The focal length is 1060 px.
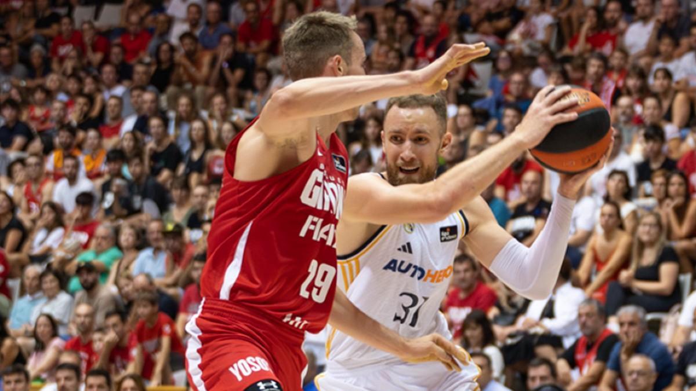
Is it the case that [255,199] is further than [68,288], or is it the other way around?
[68,288]

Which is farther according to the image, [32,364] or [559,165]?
[32,364]

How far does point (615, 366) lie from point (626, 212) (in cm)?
203

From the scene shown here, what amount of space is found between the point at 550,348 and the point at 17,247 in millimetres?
7935

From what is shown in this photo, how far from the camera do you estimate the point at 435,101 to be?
516 centimetres

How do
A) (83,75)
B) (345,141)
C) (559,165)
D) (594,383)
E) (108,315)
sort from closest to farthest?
(559,165) < (594,383) < (108,315) < (345,141) < (83,75)

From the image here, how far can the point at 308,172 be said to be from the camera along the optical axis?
4.41m

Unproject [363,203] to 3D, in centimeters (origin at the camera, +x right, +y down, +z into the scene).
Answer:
(7, 4, 462)

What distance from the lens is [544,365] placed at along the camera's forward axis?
8.88 m

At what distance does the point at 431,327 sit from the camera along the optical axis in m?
5.27

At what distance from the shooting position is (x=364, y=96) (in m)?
3.82

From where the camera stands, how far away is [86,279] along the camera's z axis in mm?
12461

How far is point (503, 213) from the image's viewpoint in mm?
11359

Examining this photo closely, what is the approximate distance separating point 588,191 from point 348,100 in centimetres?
784

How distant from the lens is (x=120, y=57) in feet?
58.7

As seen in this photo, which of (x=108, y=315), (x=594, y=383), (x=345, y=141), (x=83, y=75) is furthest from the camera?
(x=83, y=75)

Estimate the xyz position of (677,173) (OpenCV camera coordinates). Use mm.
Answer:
(3147, -210, 10133)

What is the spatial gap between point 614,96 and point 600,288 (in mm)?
2846

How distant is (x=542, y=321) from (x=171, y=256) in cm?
470

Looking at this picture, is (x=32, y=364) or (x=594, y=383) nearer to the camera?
(x=594, y=383)

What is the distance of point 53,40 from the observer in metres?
19.3

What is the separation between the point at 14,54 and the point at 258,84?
590cm

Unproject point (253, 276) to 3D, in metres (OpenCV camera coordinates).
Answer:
(-0.39, 0.33, 4.40)
